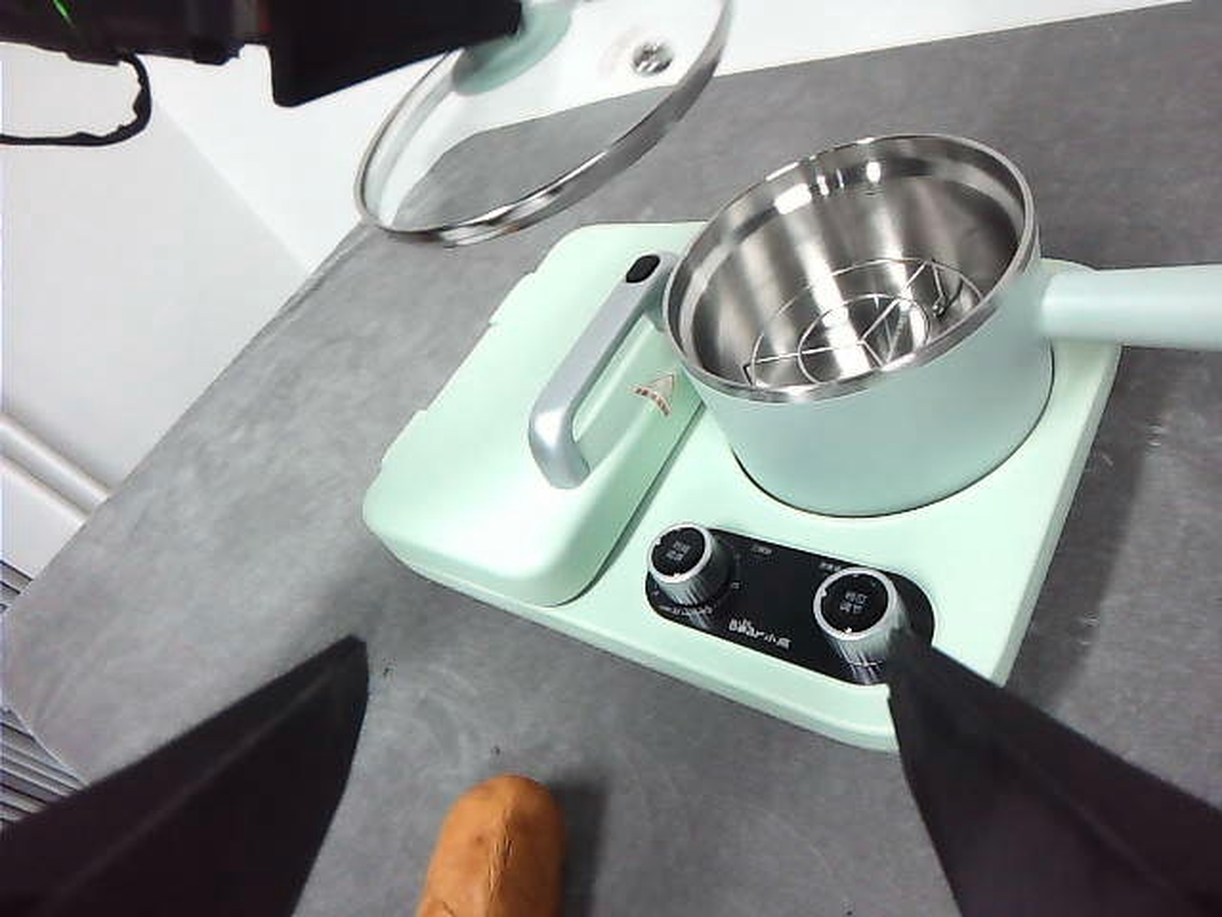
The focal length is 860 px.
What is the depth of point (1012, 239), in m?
0.336
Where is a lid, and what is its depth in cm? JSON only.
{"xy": [422, 172], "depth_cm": 39.6}
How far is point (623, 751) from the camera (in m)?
0.425
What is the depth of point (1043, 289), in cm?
33.2
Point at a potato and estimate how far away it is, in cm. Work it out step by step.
Pixel: (499, 854)
Opposite edges: (436, 846), (564, 846)
Size in pixels = 564 - 436 = 128 px
Real size ≈ 5.7 cm
Depth = focal length * real size / size in pixels = 860 * 5.7 / 128 = 38.3 cm
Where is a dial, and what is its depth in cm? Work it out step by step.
Pixel: (690, 562)
Opposite edges: (661, 536), (718, 593)
Size in pixels = sqrt((718 - 661)^2 + (593 - 536)^2) = 81 px
Real size ≈ 3.6 cm
Depth = focal length * real size / size in pixels = 860 * 3.6 / 81 = 38.2 cm
